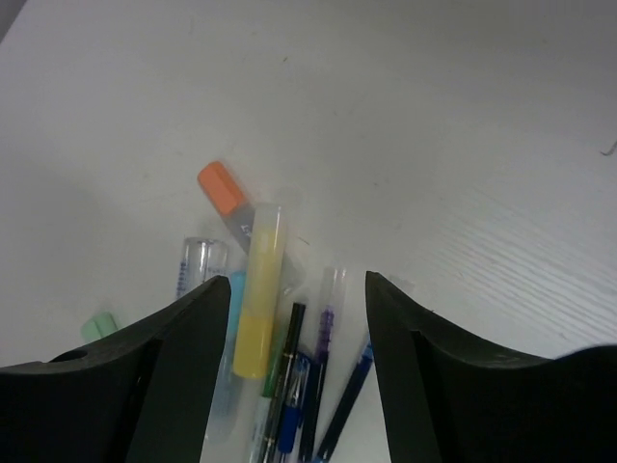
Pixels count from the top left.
Can you tell how far the surface at (248, 280) is from the camera? -> about 265 mm
whether the surface at (210, 347) is farther from the viewer than the surface at (50, 282)
Answer yes or no. -> no
How much distance separates the camera from the surface at (31, 233)? -> about 345 mm
Identify whichever of the surface at (140, 212) and the surface at (331, 320) lies farther from the camera. -> the surface at (140, 212)
